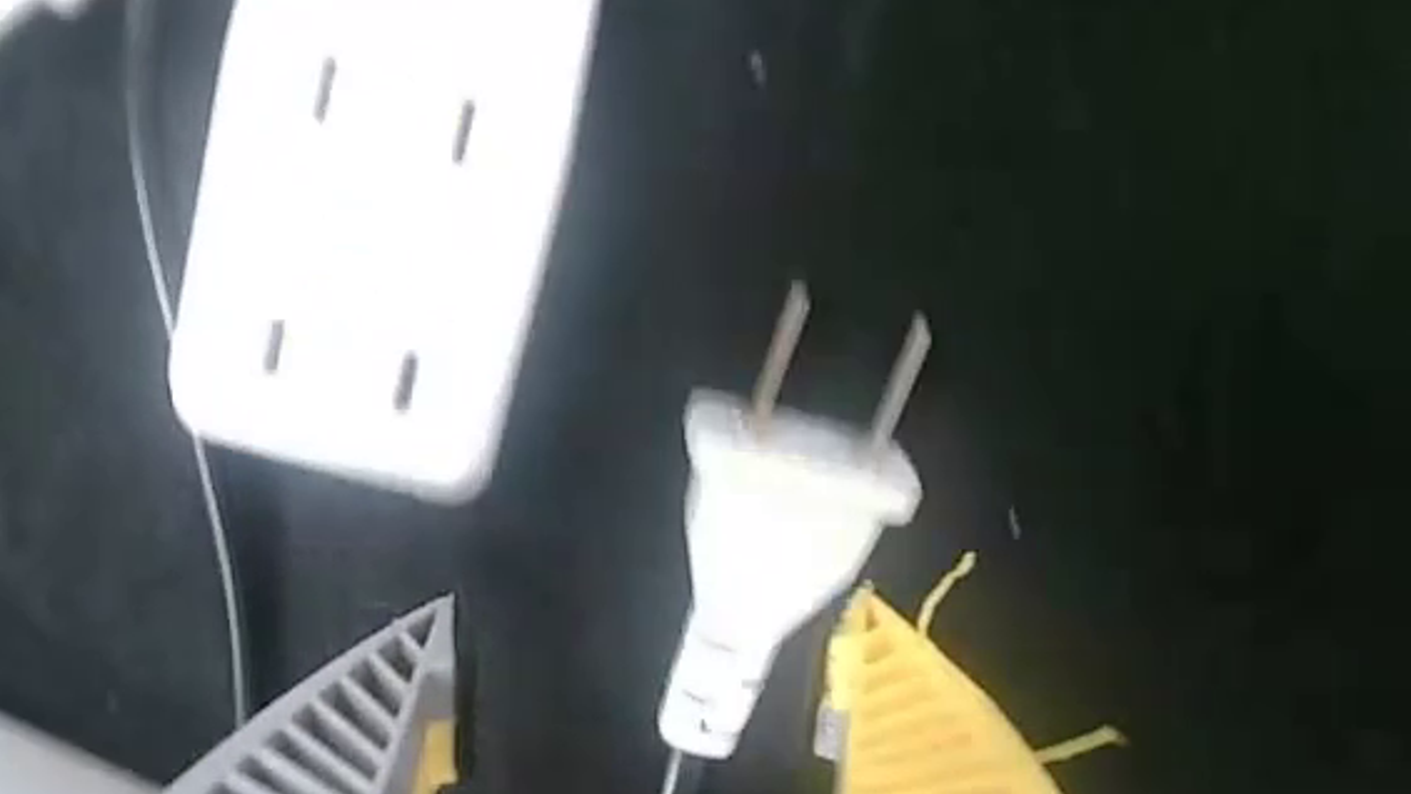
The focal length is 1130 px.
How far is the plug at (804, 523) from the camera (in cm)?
12.0
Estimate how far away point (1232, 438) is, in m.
0.12
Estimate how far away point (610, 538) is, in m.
0.13
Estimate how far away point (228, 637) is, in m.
0.13
